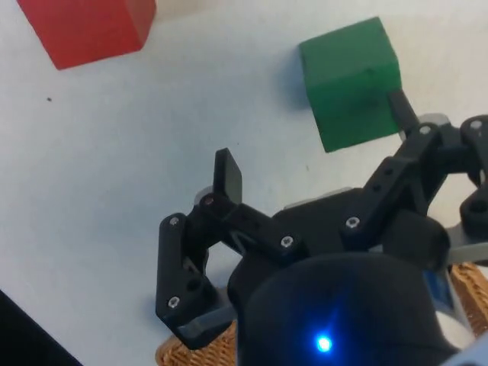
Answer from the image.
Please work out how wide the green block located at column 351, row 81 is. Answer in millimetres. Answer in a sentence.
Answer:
A grasp on the green block located at column 351, row 81 requires a jaw opening of about 48 mm.
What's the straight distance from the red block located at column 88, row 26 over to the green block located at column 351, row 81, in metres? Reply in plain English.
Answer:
Straight-line distance, the red block located at column 88, row 26 to the green block located at column 351, row 81: 0.134 m.
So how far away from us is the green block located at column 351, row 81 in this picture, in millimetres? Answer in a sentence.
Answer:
The green block located at column 351, row 81 has a depth from the camera of 243 mm.
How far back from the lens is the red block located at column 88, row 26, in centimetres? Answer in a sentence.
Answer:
The red block located at column 88, row 26 has a depth from the camera of 22.5 cm.
